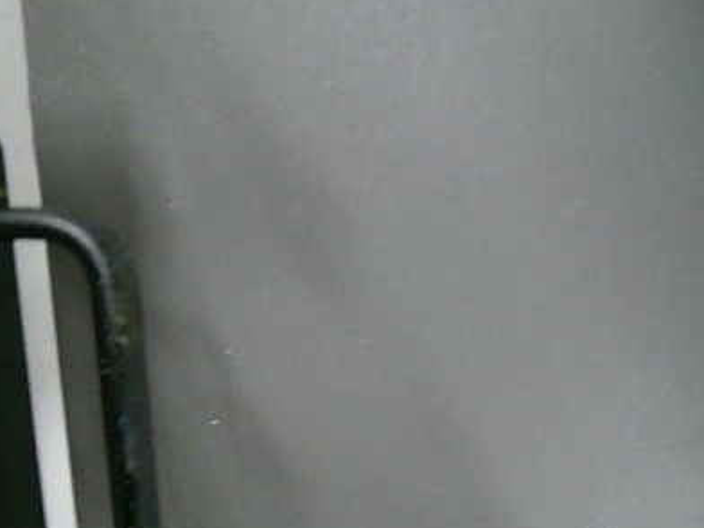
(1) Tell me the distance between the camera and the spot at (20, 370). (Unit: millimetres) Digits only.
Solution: 177
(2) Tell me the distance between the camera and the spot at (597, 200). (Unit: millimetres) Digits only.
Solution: 290
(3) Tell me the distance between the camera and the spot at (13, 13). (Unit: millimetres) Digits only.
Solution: 202
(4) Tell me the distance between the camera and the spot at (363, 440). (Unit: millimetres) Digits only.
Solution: 304
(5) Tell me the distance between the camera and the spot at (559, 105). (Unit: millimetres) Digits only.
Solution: 289
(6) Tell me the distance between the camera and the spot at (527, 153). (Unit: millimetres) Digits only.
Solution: 291
